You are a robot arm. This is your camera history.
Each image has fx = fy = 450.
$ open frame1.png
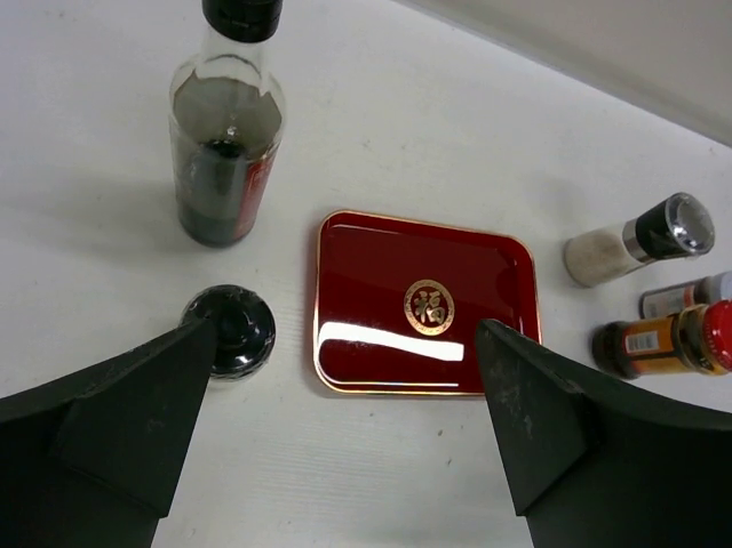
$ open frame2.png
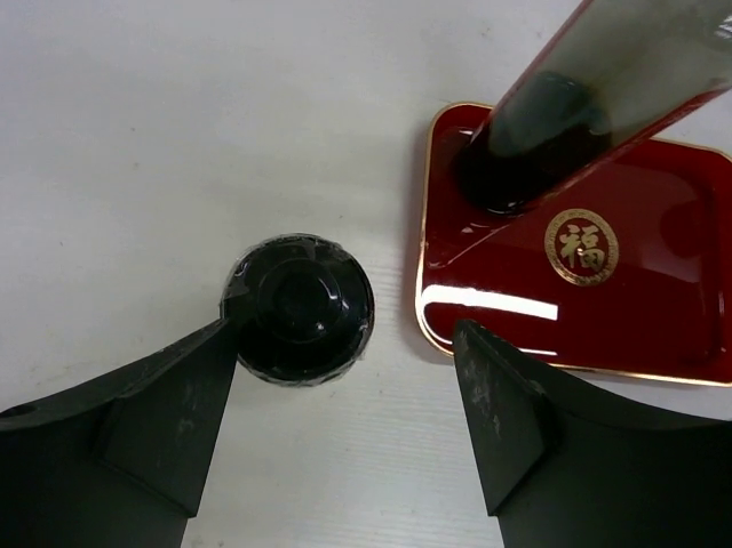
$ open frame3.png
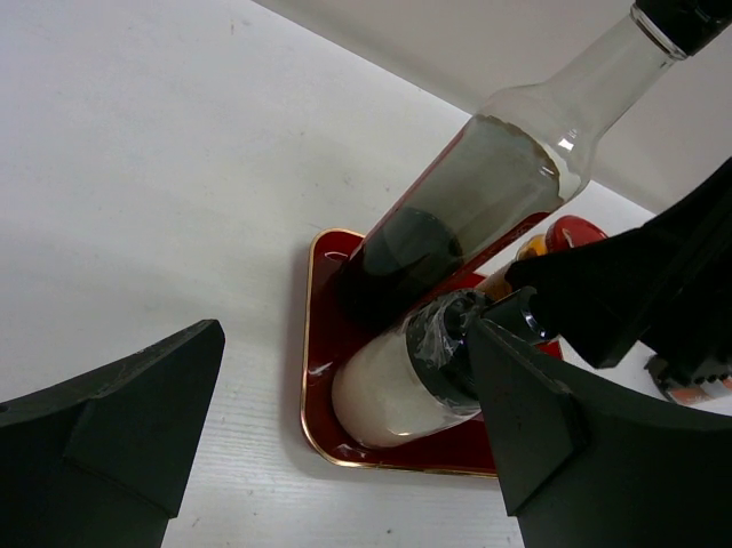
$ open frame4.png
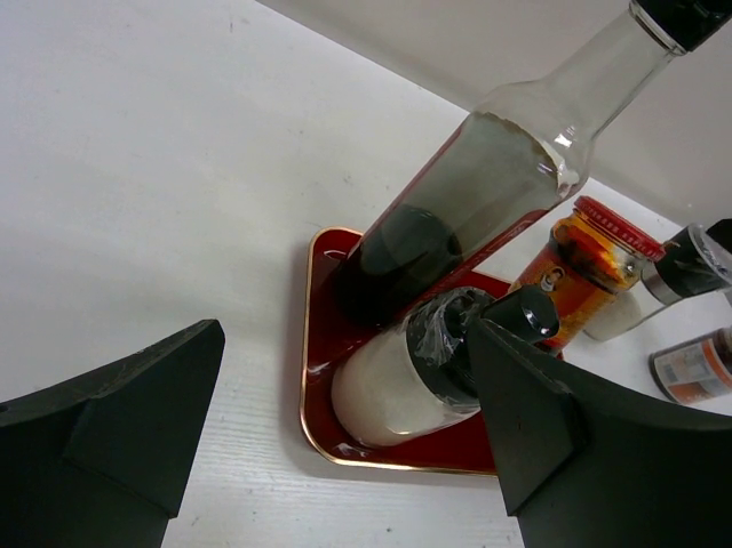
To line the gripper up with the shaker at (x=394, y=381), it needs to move 2.4 cm right.
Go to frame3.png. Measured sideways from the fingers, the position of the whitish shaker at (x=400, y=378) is 2.7 cm right.
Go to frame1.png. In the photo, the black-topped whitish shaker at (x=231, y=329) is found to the left of the gripper.
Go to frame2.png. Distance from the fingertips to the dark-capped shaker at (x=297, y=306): 1.7 cm.
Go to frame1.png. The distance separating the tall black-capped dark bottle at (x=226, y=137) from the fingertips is 14.3 cm.
